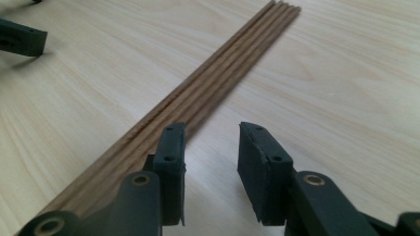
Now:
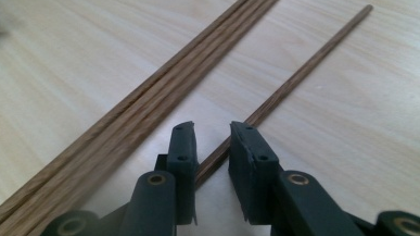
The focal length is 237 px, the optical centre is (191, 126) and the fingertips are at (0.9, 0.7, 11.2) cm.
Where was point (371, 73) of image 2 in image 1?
[381, 80]
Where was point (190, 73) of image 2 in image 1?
[211, 84]
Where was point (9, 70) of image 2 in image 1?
[54, 85]
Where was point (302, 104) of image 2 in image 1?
[314, 110]
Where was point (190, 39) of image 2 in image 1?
[211, 54]
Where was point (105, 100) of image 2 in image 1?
[137, 109]
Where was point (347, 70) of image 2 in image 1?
[358, 77]
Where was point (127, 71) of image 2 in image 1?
[155, 83]
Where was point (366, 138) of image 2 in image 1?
[376, 140]
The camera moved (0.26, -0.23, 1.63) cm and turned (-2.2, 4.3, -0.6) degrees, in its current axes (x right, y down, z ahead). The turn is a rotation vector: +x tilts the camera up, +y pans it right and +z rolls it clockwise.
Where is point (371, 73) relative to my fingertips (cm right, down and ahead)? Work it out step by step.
Match in image 1: (381, 80)
Lens distortion: small
Without the rotation = (381, 80) rotated by (2.2, -4.3, 0.6) degrees = (355, 75)
Shift in x = 355 - 371 = -16 px
Pixels from centre = 355 - 191 = 164 px
Depth = (focal length * move right - pixels from centre * move ahead) / shift = (237 * 0.26 - 164 * 1.63) / (-16) = (61.62 - 267.32) / (-16) = -205.7 / (-16) = 12.9 cm
Right of the camera = (x - centre x) * depth / focal length = (371 - 191) * 12.9 / 237 = 9.8 cm
Down from the camera = (y - centre y) * depth / focal length = (73 - 126) * 12.9 / 237 = -2.9 cm
From the fingertips = (right, down, depth) - fingertips = (9.8, -2.9, 12.9) - (0.9, 0.7, 11.2) = (8.9, -3.6, 1.7) cm
Between the fingers? no
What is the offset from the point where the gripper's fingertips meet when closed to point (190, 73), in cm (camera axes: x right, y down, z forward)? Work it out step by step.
Match in image 1: (211, 84)
Lens distortion: small
Without the rotation = (211, 84) rotated by (2.2, -4.3, 0.6) degrees = (194, 75)
Shift in x = 194 - 190 = 4 px, too small to triangulate
Depth by eye ~ 13.8 cm
Right of the camera = (x - centre x) * depth / focal length = (190 - 191) * 13.8 / 237 = -0.1 cm
Down from the camera = (y - centre y) * depth / focal length = (73 - 126) * 13.8 / 237 = -3.1 cm
From the fingertips = (right, down, depth) - fingertips = (-0.1, -3.1, 13.8) - (0.9, 0.7, 11.2) = (-1.0, -3.8, 2.6) cm
Between the fingers? no
